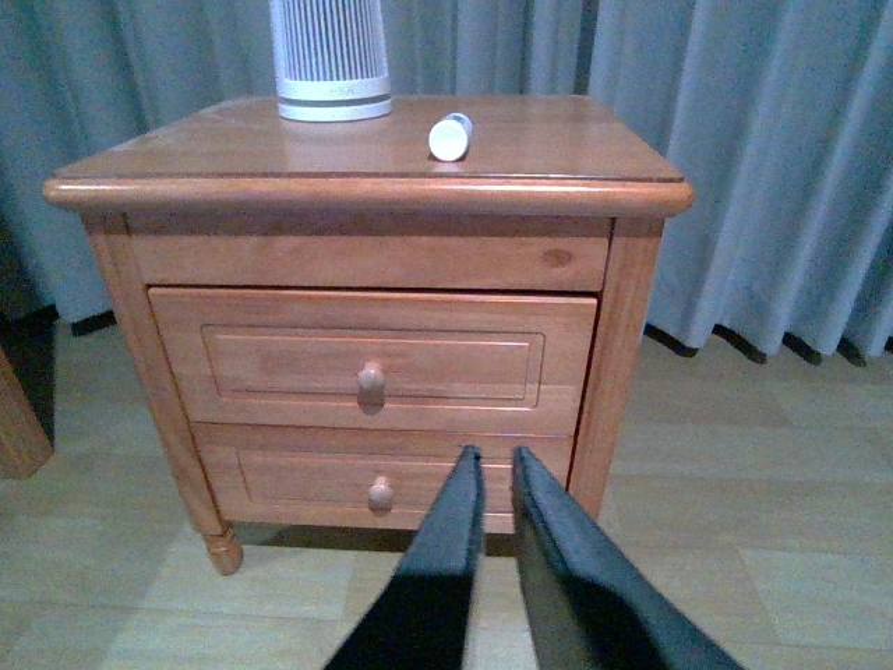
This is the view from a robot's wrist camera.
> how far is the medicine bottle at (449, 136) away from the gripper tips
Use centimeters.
The medicine bottle at (449, 136) is located 36 cm from the end effector's fingertips.
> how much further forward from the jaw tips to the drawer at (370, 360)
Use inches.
Ignoring sideways offset, the drawer at (370, 360) is ahead of the fingertips along the tool axis by 13 in.
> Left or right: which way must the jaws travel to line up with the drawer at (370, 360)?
The lateral correction needed for the drawer at (370, 360) is to the left.
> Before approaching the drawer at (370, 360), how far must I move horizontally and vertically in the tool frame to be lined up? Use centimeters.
The in-plane displacement from the gripper axis to the drawer at (370, 360) amounts to 8 cm left and 19 cm down.
